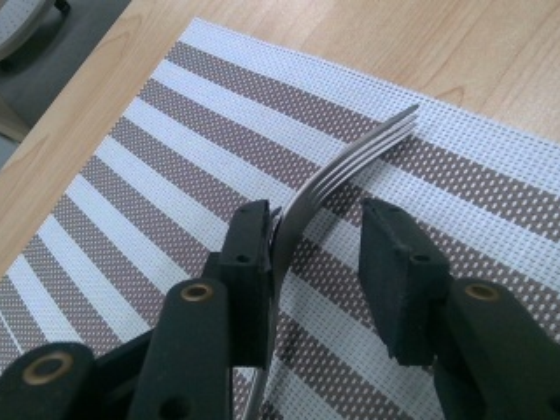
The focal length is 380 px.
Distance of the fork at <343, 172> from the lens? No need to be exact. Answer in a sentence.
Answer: In this image, the depth of the fork at <343, 172> is roughly 4 inches.
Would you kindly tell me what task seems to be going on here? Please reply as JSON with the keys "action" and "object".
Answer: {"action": "grasping or placing", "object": "fork"}
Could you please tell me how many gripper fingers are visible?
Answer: Two fingers
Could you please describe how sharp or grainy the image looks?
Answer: Slightly soft and grainy
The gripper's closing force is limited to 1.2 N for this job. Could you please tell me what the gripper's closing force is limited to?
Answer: The gripper's closing force is limited to 1.2 N.
